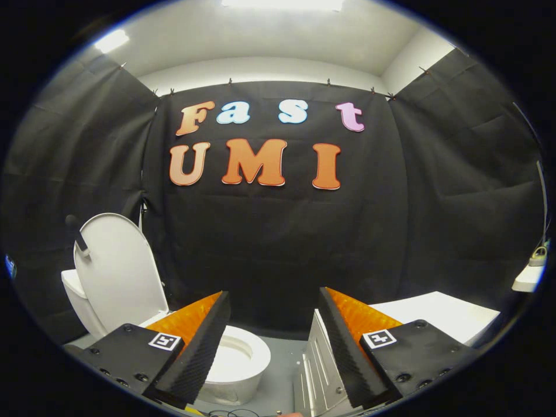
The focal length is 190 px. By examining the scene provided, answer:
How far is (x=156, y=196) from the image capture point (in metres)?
1.229

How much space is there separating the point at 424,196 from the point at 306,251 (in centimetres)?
82.7

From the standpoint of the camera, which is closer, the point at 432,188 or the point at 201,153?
the point at 432,188

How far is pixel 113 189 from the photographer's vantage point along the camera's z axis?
0.927 metres

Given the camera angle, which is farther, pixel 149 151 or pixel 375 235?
pixel 149 151

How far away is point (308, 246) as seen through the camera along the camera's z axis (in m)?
1.083

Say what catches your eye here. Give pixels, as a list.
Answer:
- cistern [75,290]
- white counter [446,314]
- small dark fitting [81,241]
- small white ledge [528,279]
- pale grooved panel [314,372]
- grey floor [279,364]

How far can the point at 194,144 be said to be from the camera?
3.927 ft

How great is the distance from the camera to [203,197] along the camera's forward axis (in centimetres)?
116.7

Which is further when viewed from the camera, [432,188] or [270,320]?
[270,320]

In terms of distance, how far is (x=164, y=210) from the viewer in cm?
125.8

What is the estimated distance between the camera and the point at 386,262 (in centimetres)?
101.4

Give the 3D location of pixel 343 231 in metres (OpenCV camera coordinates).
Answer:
(0.380, 0.149, 1.059)

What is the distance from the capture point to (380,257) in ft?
3.352

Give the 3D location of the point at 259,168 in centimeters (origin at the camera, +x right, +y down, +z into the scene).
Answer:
(-10.8, -27.3, 111.9)

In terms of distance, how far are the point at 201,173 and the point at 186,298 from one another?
1107 mm

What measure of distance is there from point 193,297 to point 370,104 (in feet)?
7.034

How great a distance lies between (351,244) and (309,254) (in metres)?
0.258
